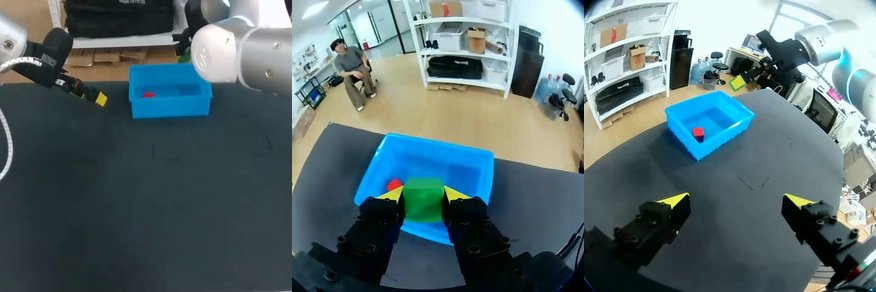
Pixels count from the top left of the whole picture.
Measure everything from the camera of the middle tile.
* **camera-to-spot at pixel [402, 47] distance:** 246 cm
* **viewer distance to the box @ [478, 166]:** 27 cm
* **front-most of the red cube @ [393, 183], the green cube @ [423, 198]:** The green cube
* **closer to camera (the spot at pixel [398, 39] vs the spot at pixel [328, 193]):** The spot at pixel [328, 193]
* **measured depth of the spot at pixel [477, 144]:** 114 cm
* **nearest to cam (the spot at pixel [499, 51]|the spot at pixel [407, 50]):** The spot at pixel [499, 51]
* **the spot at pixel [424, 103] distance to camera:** 150 cm
